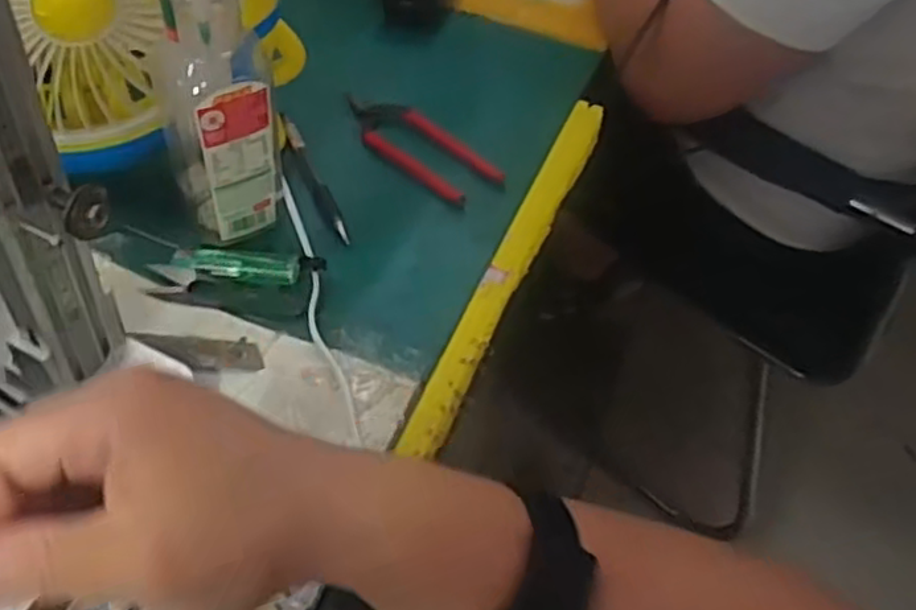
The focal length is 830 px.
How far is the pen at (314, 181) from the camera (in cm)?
56.2
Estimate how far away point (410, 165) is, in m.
0.582
